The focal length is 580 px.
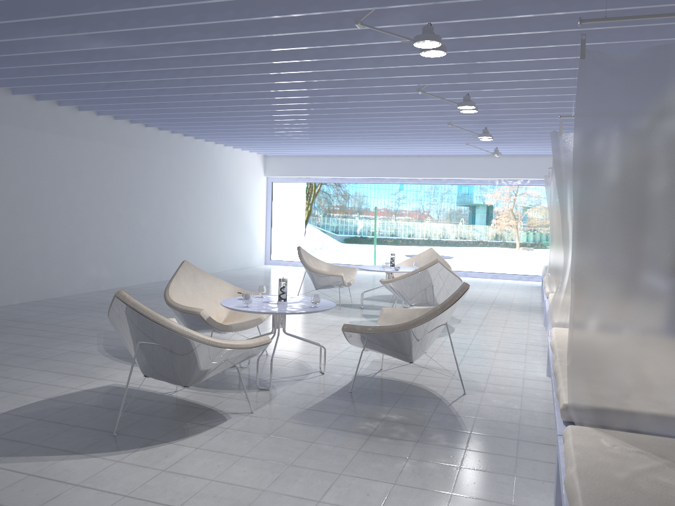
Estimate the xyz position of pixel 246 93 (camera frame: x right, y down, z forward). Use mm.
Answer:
(-1021, -1802, 6588)

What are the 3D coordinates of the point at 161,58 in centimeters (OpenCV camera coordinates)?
(-159, -177, 530)

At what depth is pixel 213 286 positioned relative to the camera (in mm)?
5002

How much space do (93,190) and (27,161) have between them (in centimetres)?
116

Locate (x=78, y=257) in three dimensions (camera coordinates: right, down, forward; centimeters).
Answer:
(-351, 7, 790)

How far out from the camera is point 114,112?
26.3ft

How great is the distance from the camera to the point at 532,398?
3884 mm

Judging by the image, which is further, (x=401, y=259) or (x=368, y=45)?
(x=401, y=259)

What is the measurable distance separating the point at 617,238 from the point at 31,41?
4808 mm

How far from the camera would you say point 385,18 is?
3.92m

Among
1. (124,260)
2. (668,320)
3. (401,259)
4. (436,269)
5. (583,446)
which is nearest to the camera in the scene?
(583,446)

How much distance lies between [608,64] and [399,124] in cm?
599

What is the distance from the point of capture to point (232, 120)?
8219 mm

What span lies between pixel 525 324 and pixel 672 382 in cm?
451

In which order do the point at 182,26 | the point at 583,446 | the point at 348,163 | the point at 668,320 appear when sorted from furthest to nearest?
1. the point at 348,163
2. the point at 182,26
3. the point at 668,320
4. the point at 583,446

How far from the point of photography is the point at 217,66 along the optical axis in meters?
5.52

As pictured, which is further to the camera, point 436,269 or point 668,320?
point 436,269

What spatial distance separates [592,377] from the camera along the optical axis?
2.34 metres

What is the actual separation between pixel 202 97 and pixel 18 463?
195 inches

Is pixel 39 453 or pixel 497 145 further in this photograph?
pixel 497 145

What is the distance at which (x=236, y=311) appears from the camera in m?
4.95

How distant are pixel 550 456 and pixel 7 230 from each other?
21.0 ft

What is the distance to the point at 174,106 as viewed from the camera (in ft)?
24.0
